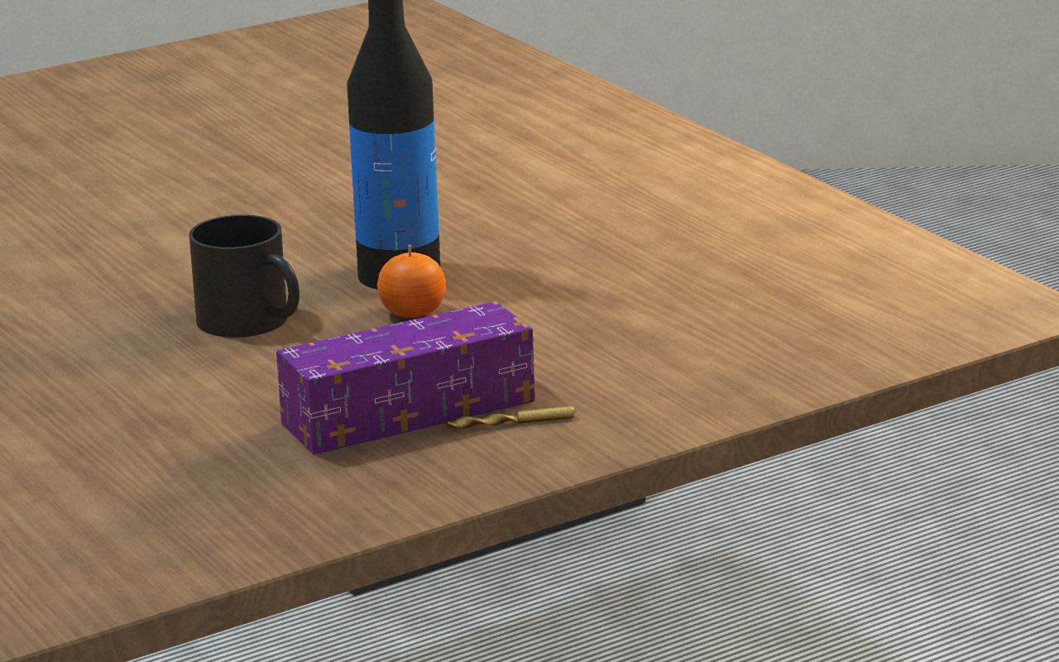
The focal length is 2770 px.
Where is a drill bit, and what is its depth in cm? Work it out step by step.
Location: (515, 417)
Edges: (446, 423), (573, 412)
Size in the image = √((573 − 446)² + (423 − 412)²) = 127 px
Physical size ≈ 10.3 cm
Depth = focal length × physical size ÷ size in the image = 2770 × 10.3 ÷ 127 = 224.7 cm
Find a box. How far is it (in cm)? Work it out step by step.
Location: (405, 376)
Edges: (281, 405), (533, 349)
Size in the image = √((533 − 281)² + (405 − 349)²) = 258 px
Physical size ≈ 20.9 cm
Depth = focal length × physical size ÷ size in the image = 2770 × 20.9 ÷ 258 = 224.4 cm
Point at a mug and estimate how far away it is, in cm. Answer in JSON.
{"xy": [241, 276], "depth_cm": 239.1}
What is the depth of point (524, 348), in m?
2.253
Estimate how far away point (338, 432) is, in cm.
219.9
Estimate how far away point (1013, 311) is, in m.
2.418
